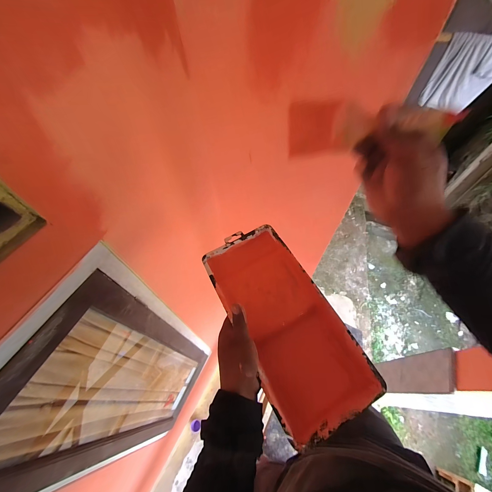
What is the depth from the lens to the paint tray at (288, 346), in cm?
39.3
